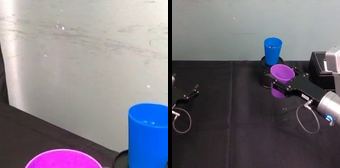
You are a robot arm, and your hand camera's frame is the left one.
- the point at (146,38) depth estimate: 731 mm.
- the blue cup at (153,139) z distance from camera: 292 mm.
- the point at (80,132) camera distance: 979 mm.
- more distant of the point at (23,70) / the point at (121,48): The point at (23,70).
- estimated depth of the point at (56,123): 1046 mm.
